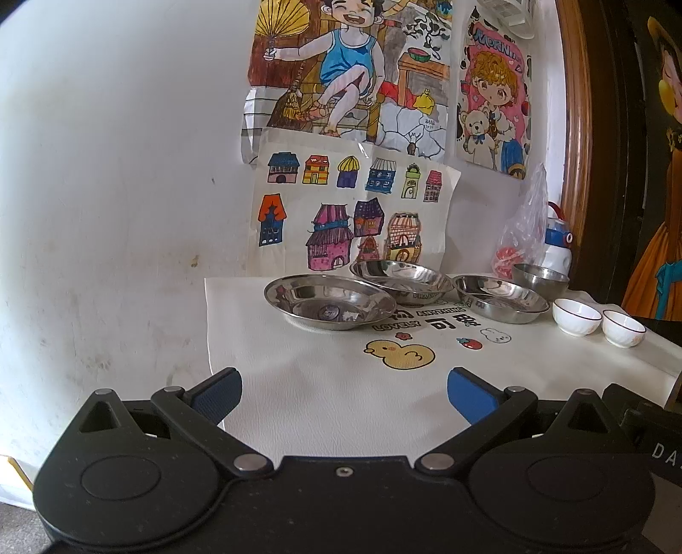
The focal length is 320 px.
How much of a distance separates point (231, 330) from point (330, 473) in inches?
11.47

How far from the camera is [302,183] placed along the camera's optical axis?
469mm

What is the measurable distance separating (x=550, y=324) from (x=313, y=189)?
43.0 cm

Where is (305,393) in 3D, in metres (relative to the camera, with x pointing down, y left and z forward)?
(0.077, 0.030, 0.240)

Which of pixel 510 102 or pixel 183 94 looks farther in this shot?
pixel 510 102

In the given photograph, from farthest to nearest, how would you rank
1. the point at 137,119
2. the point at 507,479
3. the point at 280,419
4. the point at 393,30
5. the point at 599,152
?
1. the point at 599,152
2. the point at 393,30
3. the point at 137,119
4. the point at 280,419
5. the point at 507,479

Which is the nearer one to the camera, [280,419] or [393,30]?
[280,419]

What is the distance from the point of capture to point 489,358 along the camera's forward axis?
0.316 metres

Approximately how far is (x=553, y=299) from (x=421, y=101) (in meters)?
0.440

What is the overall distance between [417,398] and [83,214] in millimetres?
499

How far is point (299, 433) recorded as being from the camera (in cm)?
19.7

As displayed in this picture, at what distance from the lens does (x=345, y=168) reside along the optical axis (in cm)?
48.5

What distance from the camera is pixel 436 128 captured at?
52.3cm

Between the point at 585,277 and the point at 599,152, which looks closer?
the point at 599,152

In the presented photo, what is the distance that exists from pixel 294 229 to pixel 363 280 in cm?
14.4

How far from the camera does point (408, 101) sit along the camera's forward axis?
48.5 cm

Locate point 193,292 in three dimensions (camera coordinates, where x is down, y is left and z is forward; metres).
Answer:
(-0.003, 0.233, 0.458)

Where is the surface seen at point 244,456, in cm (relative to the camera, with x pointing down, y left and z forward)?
(3.5, 2.2, 6.1)

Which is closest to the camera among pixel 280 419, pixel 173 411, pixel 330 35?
pixel 173 411

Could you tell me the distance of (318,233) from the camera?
0.507 metres

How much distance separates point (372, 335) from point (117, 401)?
0.291m

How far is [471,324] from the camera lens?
401 mm

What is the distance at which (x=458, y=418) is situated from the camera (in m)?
0.222
